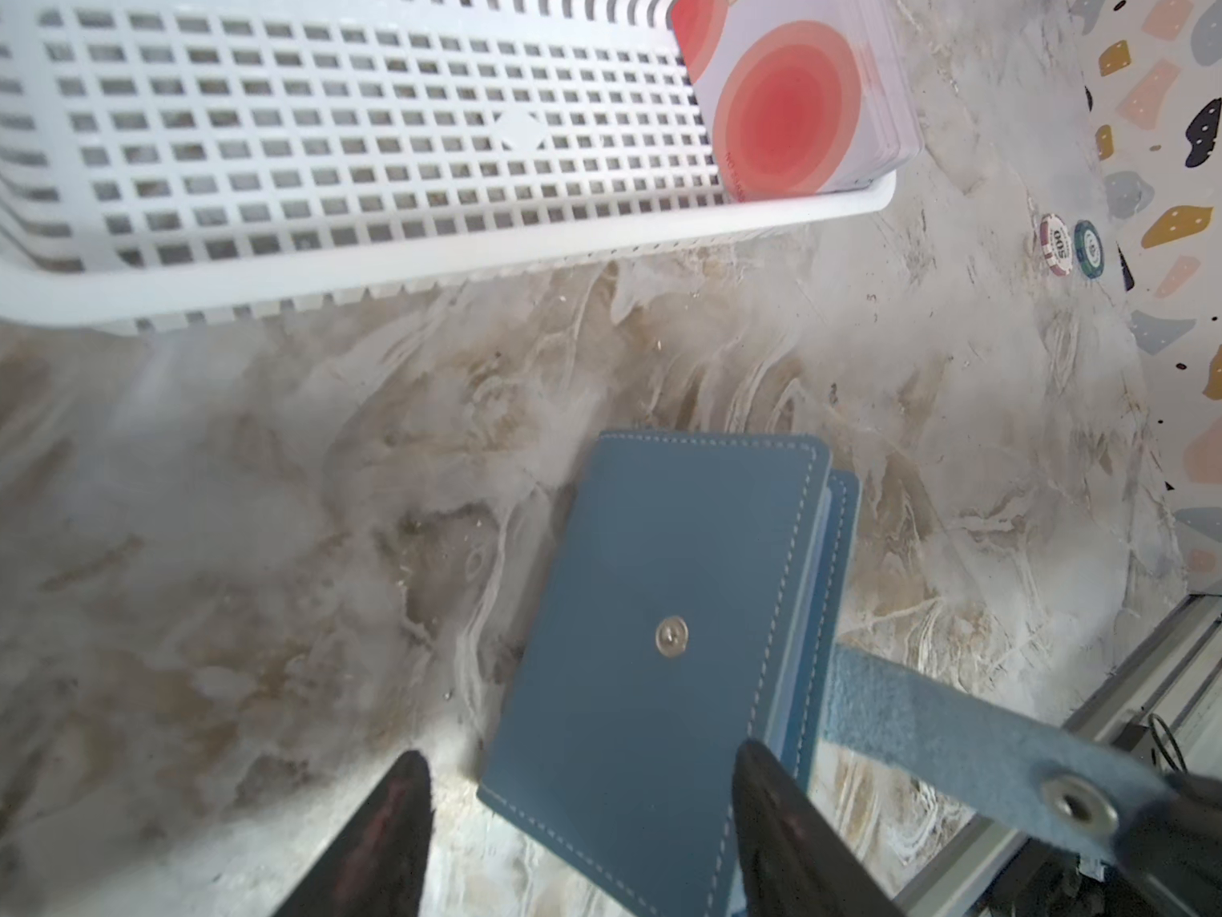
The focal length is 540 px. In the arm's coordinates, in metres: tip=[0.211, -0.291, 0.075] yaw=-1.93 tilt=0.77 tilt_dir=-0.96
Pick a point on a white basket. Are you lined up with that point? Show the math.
White basket: at (129, 150)
Where the gripper would land, going straight down: (463, 702)
Gap right in the image ≈ -0.084 m
Gap up in the image ≈ 0.125 m
Image right, in the arm's axes = (cos(yaw), sin(yaw)) = (cos(-1.93), sin(-1.93)) = (-0.352, -0.936)
Image up, in the arm's axes = (-sin(yaw), cos(yaw)) = (0.936, -0.352)
Move = gap right × image right + gap up × image up = -0.084 × (-0.352, -0.936) + 0.125 × (0.936, -0.352) = (0.147, 0.035) m
Target = tip + move = (0.211, -0.291) + (0.147, 0.035) = (0.358, -0.256) m
Length of the move = √(0.147² + 0.035²) = 0.151 m
Lined up (within 0.02 m)? 0.151 ≥ 0.02, so no
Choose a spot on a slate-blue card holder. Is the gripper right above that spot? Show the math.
Slate-blue card holder: at (711, 523)
Where the gripper would land, going straight down: (463, 702)
Gap right in the image ≈ 0.047 m
Gap up in the image ≈ 0.045 m
Image right, in the arm's axes = (cos(yaw), sin(yaw)) = (cos(-1.93), sin(-1.93)) = (-0.352, -0.936)
Image up, in the arm's axes = (-sin(yaw), cos(yaw)) = (0.936, -0.352)
Move = gap right × image right + gap up × image up = 0.047 × (-0.352, -0.936) + 0.045 × (0.936, -0.352) = (0.026, -0.060) m
Target = tip + move = (0.211, -0.291) + (0.026, -0.060) = (0.237, -0.351) m
Length of the move = √(0.026² + (-0.060)²) = 0.065 m
Lined up (within 0.02 m)? 0.065 ≥ 0.02, so no
